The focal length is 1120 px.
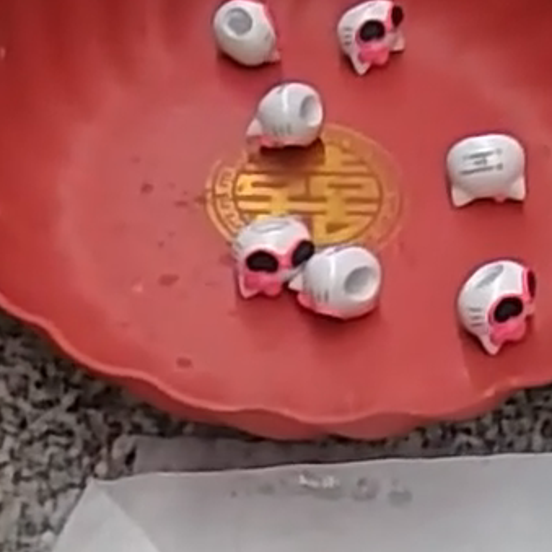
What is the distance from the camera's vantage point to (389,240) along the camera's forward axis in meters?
0.381

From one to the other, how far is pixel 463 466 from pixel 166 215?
14.0 cm

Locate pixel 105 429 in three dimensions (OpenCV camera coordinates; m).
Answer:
(-0.052, 0.046, 0.334)

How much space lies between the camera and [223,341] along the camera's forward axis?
0.360m

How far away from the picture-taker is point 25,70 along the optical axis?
0.406m

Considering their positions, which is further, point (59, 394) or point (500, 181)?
point (500, 181)

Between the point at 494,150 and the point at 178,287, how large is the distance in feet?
0.380

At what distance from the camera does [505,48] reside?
0.432 metres

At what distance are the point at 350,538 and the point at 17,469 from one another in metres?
0.100

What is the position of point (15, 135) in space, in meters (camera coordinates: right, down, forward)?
(-0.091, -0.049, 0.394)

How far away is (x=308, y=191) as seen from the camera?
0.400 m

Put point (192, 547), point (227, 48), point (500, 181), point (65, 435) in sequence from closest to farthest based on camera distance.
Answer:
point (192, 547) → point (65, 435) → point (500, 181) → point (227, 48)

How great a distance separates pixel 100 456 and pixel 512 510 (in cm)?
12.0

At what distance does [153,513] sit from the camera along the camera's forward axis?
30.5 cm

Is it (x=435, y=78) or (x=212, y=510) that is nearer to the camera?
(x=212, y=510)

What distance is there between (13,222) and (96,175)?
3.8cm

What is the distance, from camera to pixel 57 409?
0.338 m

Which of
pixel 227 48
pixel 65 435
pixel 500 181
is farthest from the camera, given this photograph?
pixel 227 48

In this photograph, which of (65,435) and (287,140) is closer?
(65,435)

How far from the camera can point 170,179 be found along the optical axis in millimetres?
398

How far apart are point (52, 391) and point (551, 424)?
153mm

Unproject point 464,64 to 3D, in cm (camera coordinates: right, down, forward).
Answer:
(7.3, -8.1, 43.9)

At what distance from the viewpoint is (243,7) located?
0.433 meters
